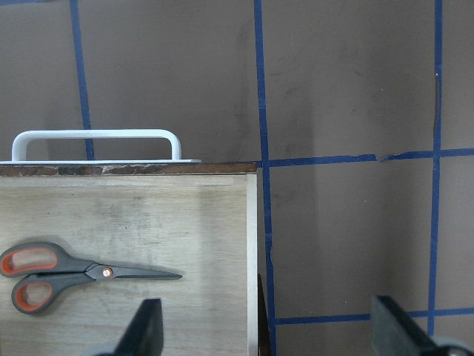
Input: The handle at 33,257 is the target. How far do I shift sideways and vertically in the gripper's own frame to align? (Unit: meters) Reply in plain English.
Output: To line the gripper up with the handle at 33,257 in its own frame, it should move 0.234 meters left and 0.047 meters down.
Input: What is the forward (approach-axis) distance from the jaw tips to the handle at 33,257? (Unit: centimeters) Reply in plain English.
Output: The fingertips would draw level with the handle at 33,257 after a forward move of 20.7 centimeters.
